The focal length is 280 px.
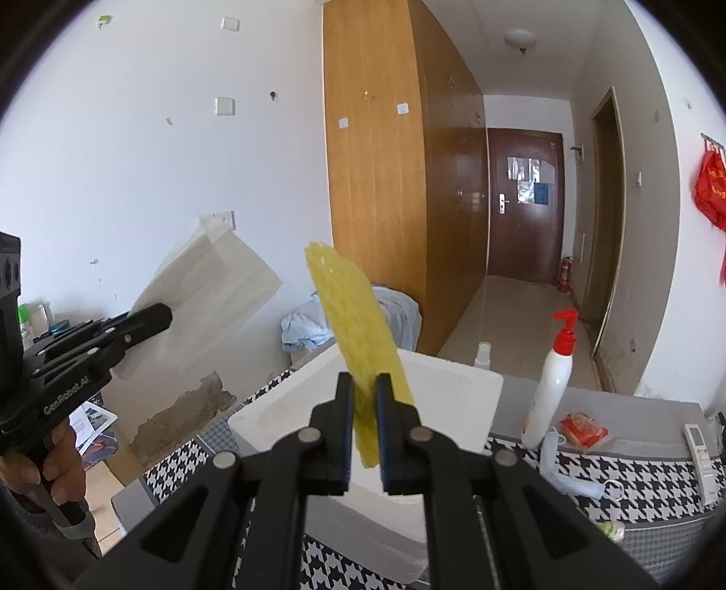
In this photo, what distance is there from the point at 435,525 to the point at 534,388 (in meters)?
0.482

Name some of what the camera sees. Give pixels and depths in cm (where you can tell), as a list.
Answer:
- white foam box [454, 390]: 24.5 cm
- face mask [579, 486]
- thin yellow sponge cloth [352, 318]: 12.7 cm
- remote [701, 445]
- orange packet [583, 429]: 28.1 cm

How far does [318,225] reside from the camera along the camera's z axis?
1.502 meters

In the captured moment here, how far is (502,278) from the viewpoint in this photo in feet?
11.104

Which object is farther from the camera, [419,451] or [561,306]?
[561,306]

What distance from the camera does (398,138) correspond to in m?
1.193

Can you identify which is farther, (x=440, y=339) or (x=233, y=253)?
(x=440, y=339)

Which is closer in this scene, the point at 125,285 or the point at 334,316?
the point at 334,316

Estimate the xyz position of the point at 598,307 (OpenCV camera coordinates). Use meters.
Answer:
(2.234, -0.009, 1.947)

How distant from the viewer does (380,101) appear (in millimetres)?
1146

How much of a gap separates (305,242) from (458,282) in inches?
49.39

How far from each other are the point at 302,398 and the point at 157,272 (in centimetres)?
16.5

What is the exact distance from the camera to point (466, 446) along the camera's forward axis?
161 millimetres

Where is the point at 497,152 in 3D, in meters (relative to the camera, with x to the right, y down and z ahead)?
(1.734, -2.014, 2.872)

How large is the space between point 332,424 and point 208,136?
3.958 ft

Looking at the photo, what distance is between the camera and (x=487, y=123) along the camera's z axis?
2771 mm

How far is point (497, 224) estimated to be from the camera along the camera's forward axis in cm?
324.9

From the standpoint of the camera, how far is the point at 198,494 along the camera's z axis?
54mm
